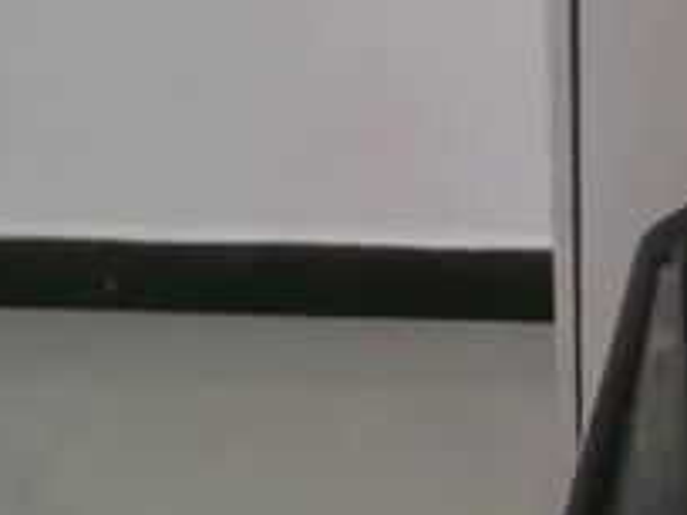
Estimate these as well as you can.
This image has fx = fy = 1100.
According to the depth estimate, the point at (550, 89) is 0.447 metres from the camera.
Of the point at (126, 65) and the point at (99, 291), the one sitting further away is the point at (99, 291).
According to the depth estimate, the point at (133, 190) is 0.896 metres from the camera.
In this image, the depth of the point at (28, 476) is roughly 0.857 metres.
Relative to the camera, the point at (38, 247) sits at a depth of 0.940 metres.
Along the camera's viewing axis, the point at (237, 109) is 0.829 metres out.
